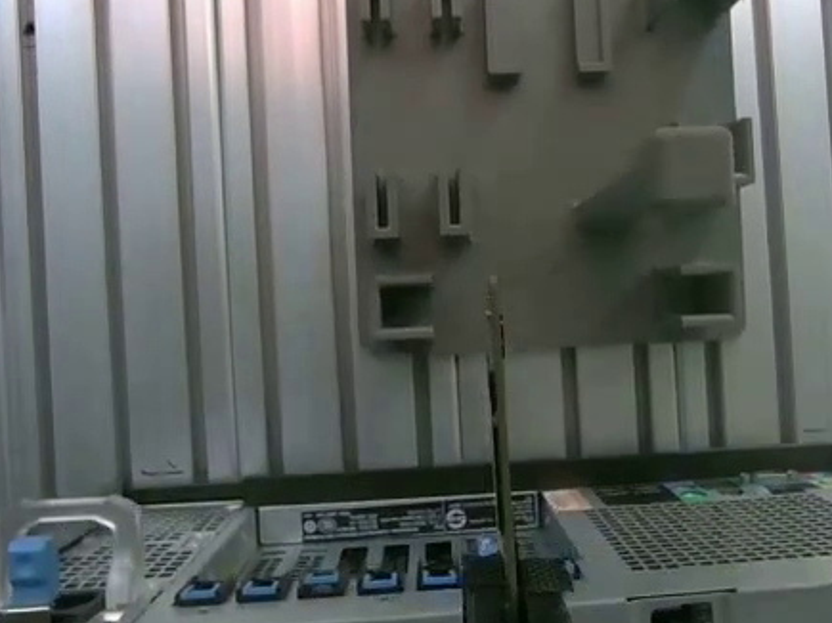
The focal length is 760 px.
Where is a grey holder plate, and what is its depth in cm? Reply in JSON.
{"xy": [549, 142], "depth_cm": 40.2}
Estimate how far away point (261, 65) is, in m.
0.41
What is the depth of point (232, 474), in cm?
39.8
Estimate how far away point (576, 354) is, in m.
0.41
